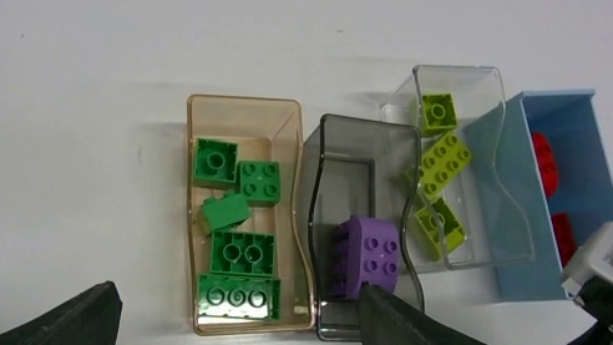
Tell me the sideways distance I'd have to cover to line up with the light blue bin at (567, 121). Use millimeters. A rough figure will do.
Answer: right: 280 millimeters
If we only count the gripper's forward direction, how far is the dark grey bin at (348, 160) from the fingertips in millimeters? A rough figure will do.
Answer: 235 millimeters
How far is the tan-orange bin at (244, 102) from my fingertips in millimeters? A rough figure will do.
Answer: 221 millimeters
